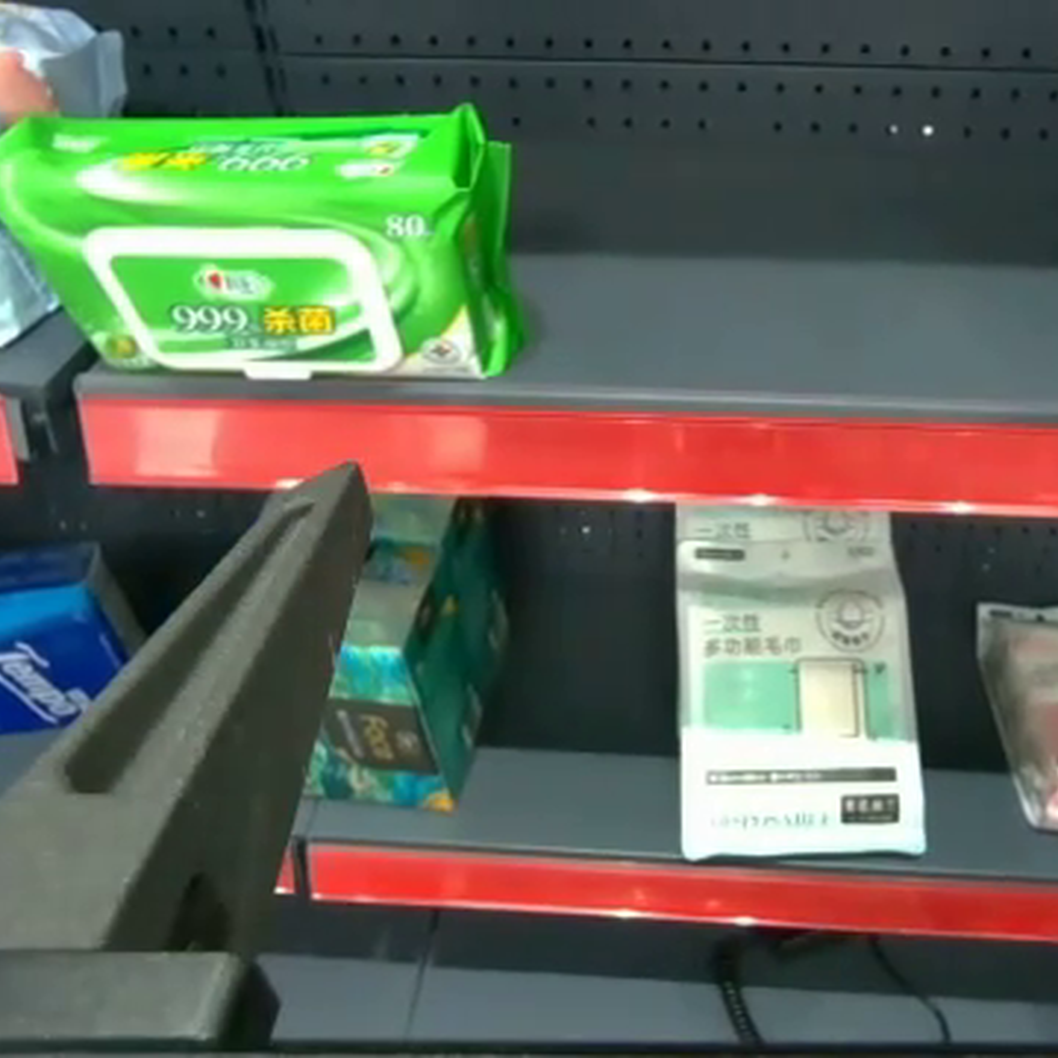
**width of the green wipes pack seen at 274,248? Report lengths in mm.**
About 105 mm.

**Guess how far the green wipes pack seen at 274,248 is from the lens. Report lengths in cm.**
About 37 cm.

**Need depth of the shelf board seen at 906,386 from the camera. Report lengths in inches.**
About 17 in.

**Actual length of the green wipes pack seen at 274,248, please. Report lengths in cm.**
About 18 cm.

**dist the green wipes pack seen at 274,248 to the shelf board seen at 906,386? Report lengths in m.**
About 0.27 m.

